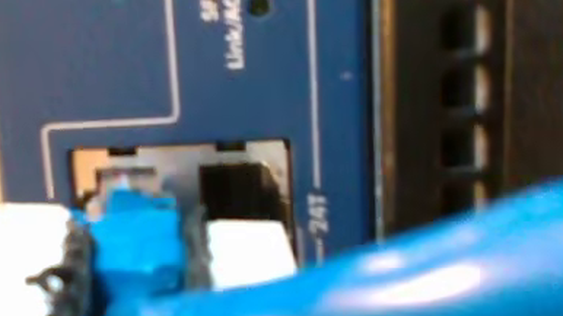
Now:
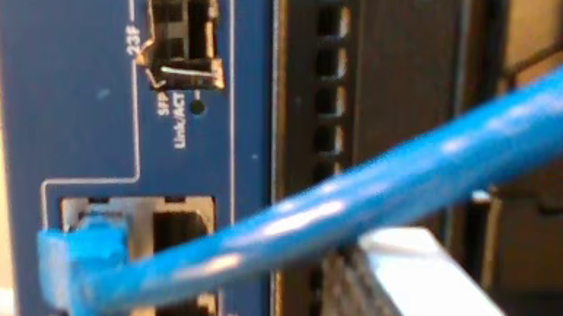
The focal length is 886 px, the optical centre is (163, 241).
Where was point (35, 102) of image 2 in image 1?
[28, 11]
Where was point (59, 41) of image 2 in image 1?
out of view
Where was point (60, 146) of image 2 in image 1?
[65, 74]
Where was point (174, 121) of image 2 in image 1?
[226, 29]
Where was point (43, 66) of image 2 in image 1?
out of view
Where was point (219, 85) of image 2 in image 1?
out of view
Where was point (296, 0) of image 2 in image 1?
out of view
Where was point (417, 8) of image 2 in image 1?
out of view
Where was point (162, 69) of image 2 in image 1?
out of view
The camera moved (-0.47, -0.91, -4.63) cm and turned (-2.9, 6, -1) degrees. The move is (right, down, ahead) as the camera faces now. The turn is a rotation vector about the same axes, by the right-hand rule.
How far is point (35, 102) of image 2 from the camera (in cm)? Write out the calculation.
Match in image 1: (28, 11)
Lens distortion: small
Corrected for the turn = (28, 11) rotated by (2.9, -6, 1) degrees = (-67, -46)
Shift in y = -46 - 102 = -148 px
Pixels from centre = -46 - 241 = -287 px
Depth = (focal length * move down - pixels from centre * move ahead) / shift = (886 * (-0.91) - (-287) * (-4.63)) / (-148) = (-806.26 - 1328.81) / (-148) = -2135.07 / (-148) = 14.4 cm
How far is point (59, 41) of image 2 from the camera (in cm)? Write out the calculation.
Match in image 1: out of view, so can't triangulate
Depth ~ 14.1 cm
